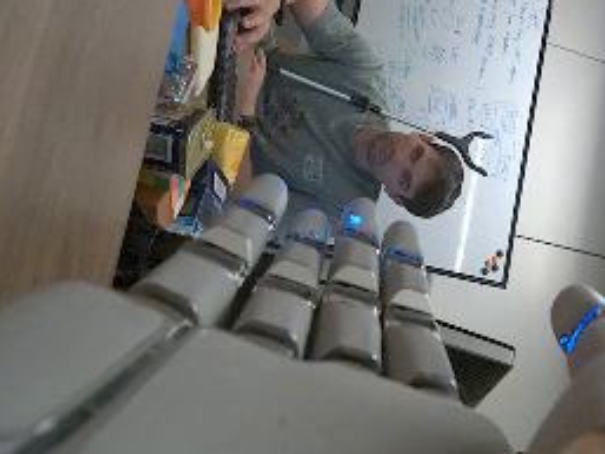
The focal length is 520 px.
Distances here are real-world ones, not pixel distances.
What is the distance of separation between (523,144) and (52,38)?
1.964 m

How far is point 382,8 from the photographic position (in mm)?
2042

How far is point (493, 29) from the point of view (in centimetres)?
201.3

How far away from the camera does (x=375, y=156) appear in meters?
1.336

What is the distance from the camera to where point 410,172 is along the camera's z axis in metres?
1.262

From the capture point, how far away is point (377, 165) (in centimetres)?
133.2

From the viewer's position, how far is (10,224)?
319 millimetres

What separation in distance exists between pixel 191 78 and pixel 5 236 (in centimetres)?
48.3

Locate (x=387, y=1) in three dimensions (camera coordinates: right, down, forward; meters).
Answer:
(0.344, -0.816, 2.044)

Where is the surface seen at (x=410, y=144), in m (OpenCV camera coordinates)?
(0.274, -0.190, 1.279)

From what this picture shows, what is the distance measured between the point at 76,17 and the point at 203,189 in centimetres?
52.4

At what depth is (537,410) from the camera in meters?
2.167

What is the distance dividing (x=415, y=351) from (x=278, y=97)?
1.338 meters

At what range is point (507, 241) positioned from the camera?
1970mm

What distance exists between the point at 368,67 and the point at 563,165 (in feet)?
4.344

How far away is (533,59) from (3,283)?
6.931 ft

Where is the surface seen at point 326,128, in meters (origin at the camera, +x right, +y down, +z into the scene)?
(0.076, -0.239, 1.407)

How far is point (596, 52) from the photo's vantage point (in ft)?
7.400
